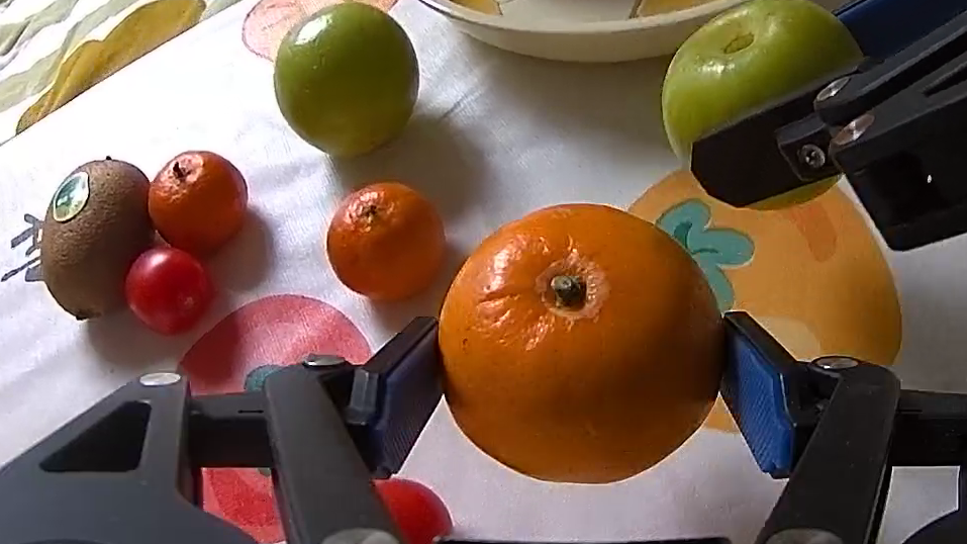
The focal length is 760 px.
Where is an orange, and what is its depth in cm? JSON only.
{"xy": [581, 337], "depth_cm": 12.7}
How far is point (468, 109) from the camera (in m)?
0.283
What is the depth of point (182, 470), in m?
0.071
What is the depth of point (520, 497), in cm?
18.5
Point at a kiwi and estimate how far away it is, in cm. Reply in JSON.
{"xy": [98, 223], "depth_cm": 22.7}
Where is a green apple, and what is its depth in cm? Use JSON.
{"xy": [345, 68], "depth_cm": 24.9}
